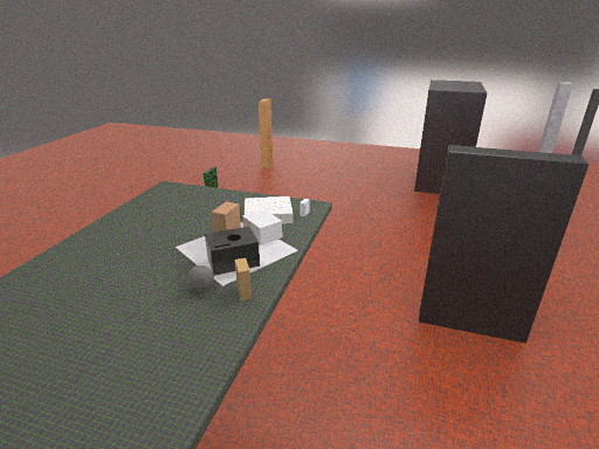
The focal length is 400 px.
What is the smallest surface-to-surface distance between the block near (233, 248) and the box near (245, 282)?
7.3 centimetres

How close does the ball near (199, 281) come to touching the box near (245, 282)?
5.8 centimetres

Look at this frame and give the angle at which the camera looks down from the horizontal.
28 deg

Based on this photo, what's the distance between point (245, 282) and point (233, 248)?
13.3 centimetres

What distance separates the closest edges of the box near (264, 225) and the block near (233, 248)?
3.5 centimetres

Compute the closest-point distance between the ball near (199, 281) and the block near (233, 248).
2.5 centimetres

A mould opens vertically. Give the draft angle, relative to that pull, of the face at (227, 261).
0 deg

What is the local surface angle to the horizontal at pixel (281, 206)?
0 deg

